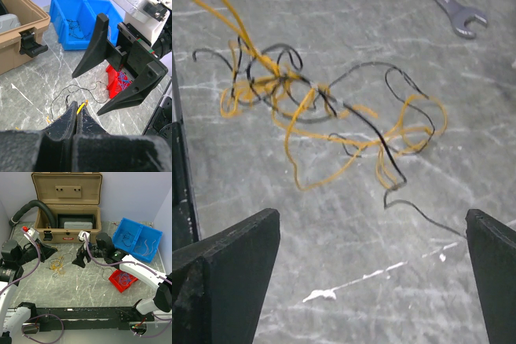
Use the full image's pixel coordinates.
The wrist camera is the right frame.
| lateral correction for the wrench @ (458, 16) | 4.1 in right |
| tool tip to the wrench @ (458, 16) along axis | 14.7 in |
